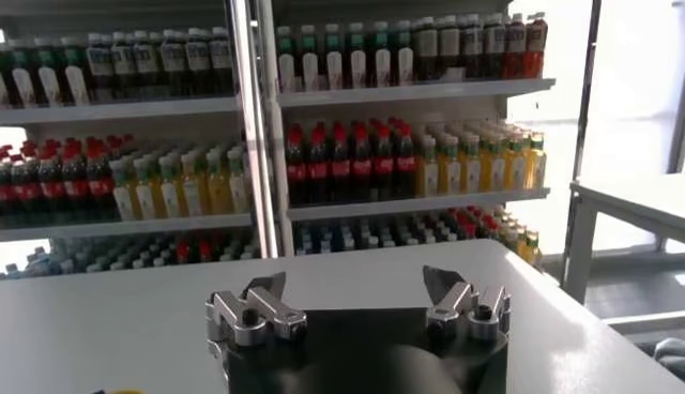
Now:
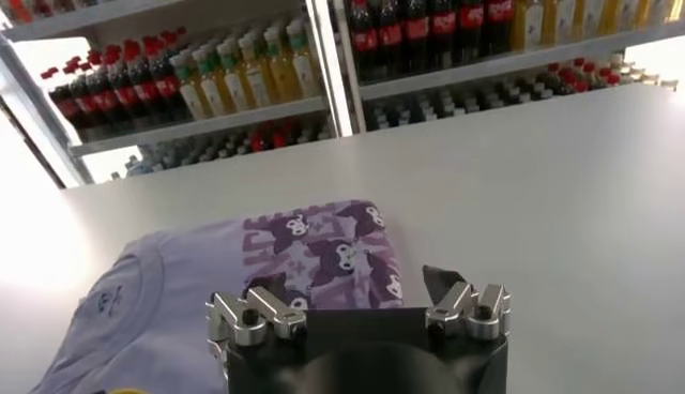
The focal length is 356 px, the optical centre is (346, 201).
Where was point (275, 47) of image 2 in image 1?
[215, 166]
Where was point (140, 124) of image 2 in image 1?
[60, 218]
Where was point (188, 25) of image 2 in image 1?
[137, 134]
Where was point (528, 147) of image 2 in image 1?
[401, 284]
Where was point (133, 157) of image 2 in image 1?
[40, 249]
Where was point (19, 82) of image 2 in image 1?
out of view
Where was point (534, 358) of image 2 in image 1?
out of view
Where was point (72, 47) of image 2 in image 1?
[7, 136]
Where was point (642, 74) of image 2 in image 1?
[516, 223]
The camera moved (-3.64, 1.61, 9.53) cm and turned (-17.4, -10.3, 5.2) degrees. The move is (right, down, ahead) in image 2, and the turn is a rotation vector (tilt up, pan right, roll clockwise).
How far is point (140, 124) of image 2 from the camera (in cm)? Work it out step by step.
Match in image 1: (60, 218)
Lens distortion: small
With the camera's turn undone = (60, 218) rotated by (17.4, 10.3, -5.2) degrees = (146, 133)
Disparity in y = 133 - 124 = 9 px, too small to triangulate
Depth ≈ 114.6 cm
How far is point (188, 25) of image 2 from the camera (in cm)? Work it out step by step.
Match in image 1: (137, 134)
Lens distortion: small
With the camera's turn undone = (137, 134) rotated by (17.4, 10.3, -5.2) degrees = (190, 41)
Disparity in y = 41 - 25 = 16 px
Pixels from centre = 41 - 201 = -160 px
Depth = (focal length · move down - pixels from centre · move ahead) / disparity = (356 · 1.61 - (-160) · 9.53) / 16 = (573.16 - (-1524.8)) / 16 = 2097.96 / 16 = 131.1 cm
